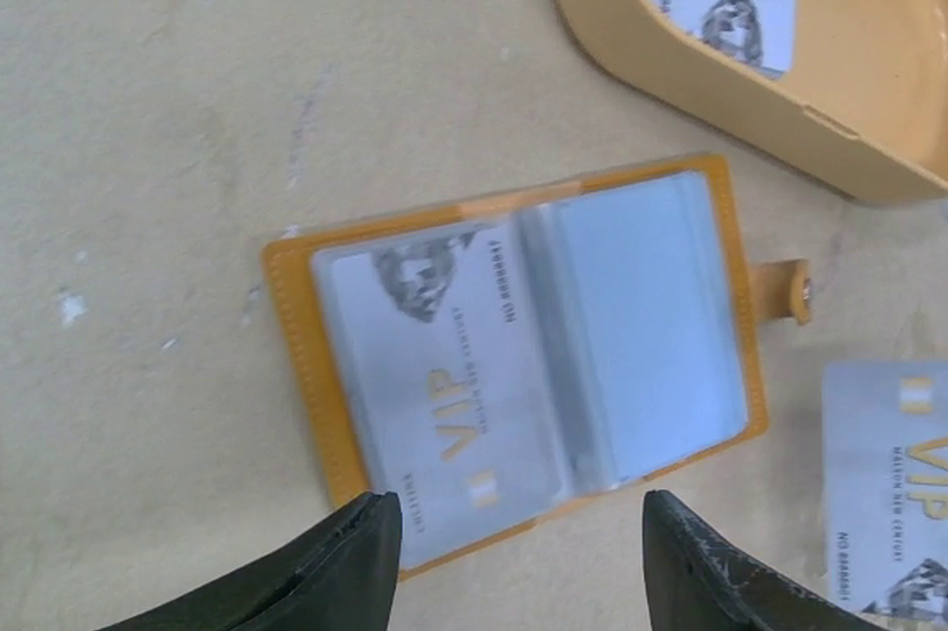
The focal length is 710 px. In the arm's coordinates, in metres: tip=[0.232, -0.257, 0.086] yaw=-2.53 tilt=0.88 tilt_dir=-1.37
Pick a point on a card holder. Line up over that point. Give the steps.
Card holder: at (518, 324)
Where the gripper would land: (430, 464)
Offset right in the image: about 0.027 m
Offset up in the image: about 0.041 m
Image right, in the arm's axes = (cos(yaw), sin(yaw)) = (cos(-2.53), sin(-2.53)) = (-0.819, -0.574)
Image up, in the arm's axes = (-sin(yaw), cos(yaw)) = (0.574, -0.819)
Move = offset right * image right + offset up * image up = 0.027 * (-0.819, -0.574) + 0.041 * (0.574, -0.819) = (0.001, -0.049) m
Goal = tip + move = (0.232, -0.257) + (0.001, -0.049) = (0.233, -0.306) m
Length of the move = sqrt(0.001^2 + (-0.049)^2) = 0.049 m
Already lined up (within 0.02 m)? 0.049 >= 0.02, so no
